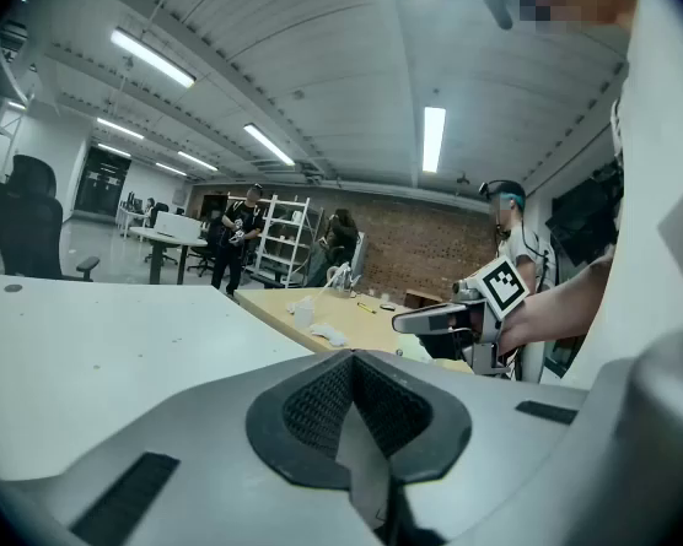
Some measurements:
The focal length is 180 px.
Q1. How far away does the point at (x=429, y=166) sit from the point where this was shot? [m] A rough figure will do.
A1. 2.2

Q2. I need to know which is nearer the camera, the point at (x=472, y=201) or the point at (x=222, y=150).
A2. point at (x=472, y=201)

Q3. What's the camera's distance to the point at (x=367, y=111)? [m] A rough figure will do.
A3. 1.9

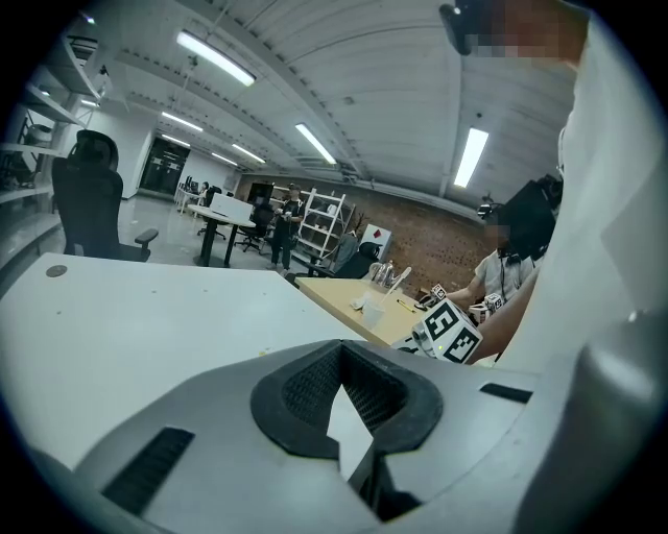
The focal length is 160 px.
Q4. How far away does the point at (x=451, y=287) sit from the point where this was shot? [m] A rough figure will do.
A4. 3.0

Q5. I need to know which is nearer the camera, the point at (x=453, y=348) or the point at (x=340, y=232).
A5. point at (x=453, y=348)

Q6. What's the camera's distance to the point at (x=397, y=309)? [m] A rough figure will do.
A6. 0.8

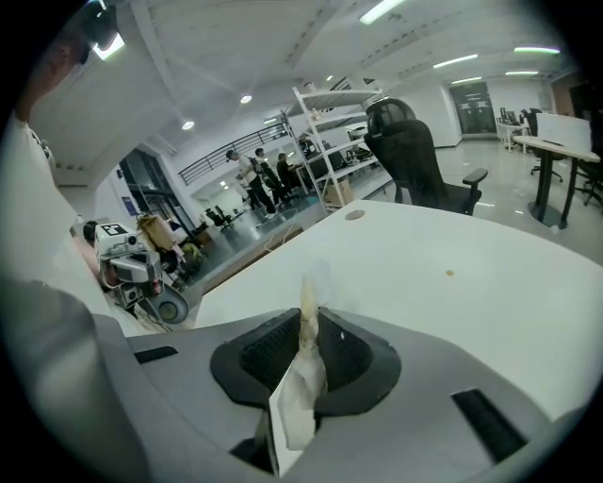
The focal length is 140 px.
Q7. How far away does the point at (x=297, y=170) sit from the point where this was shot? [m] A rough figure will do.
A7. 3.3

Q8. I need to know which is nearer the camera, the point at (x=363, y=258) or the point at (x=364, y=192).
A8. point at (x=363, y=258)

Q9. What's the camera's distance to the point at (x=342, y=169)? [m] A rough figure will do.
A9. 2.2

